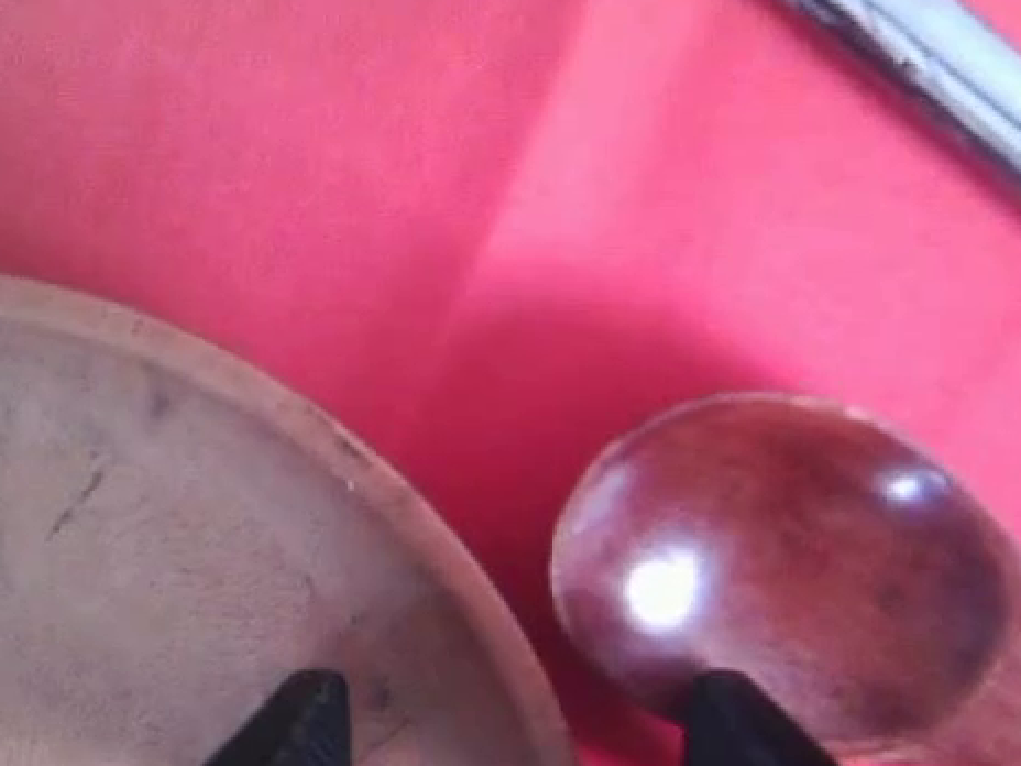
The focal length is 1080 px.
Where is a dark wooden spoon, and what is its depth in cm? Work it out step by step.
Location: (764, 535)
Edges: (873, 752), (938, 467)
Size in pixels = √((938 - 873)² + (752 - 467)²) = 292 px
Physical size ≈ 3.4 cm
Depth = focal length × physical size / size in pixels = 1080 × 3.4 / 292 = 12.6 cm
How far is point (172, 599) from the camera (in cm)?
12.6
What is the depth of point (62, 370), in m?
0.118
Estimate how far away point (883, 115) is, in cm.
11.6
